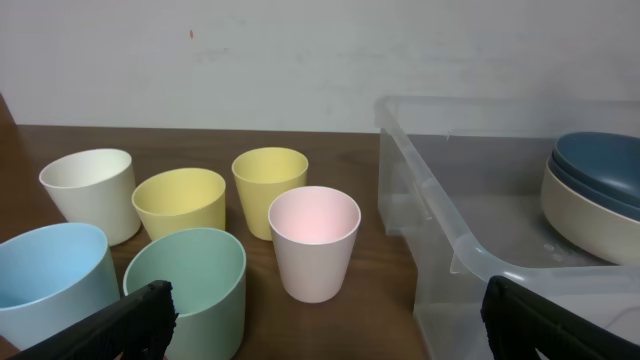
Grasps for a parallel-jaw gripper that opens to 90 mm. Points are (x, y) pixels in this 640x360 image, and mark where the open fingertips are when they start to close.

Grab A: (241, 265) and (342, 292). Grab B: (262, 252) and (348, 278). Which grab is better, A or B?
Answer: B

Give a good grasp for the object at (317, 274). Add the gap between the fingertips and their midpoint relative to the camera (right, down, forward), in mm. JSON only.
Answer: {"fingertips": [[262, 258], [363, 263]], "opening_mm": 80, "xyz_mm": [-7, 64, 258]}

